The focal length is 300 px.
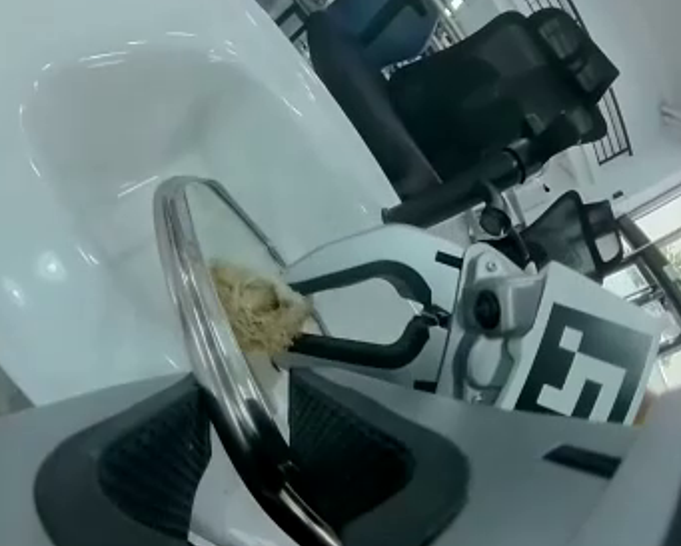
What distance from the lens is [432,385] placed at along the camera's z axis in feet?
0.552

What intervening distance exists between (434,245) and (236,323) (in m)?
0.111

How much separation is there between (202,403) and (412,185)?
24.37 inches

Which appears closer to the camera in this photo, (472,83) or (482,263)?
(482,263)

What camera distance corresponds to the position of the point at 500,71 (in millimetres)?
818

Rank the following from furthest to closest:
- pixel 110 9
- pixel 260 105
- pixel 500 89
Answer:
pixel 500 89 > pixel 260 105 > pixel 110 9

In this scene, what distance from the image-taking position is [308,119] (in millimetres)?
285

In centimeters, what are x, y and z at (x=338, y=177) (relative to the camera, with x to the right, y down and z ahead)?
(0.1, -9.9, 30.7)

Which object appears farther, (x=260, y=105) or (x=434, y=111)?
(x=434, y=111)

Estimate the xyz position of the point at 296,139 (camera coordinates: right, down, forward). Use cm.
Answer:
(-3.9, -13.1, 27.6)

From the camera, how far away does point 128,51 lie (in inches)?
4.99

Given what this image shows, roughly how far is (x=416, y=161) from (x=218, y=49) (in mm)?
511

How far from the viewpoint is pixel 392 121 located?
633 mm

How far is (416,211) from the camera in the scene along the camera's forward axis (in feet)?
1.144

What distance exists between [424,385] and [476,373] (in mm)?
29

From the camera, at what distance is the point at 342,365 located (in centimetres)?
17.3

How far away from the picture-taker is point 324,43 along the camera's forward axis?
0.564m

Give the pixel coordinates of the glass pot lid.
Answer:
(204, 295)
